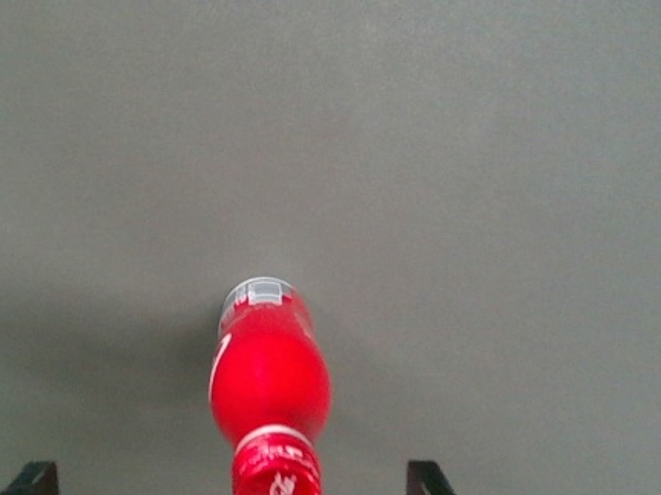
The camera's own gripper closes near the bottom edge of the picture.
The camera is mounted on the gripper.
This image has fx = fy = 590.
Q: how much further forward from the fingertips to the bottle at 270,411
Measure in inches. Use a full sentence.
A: The remaining forward travel before the fingers are even with the bottle at 270,411 is 1.5 inches.
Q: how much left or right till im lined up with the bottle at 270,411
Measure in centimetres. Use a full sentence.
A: Compared with the fingertips, the bottle at 270,411 sits off to the side by 1.2 centimetres right.
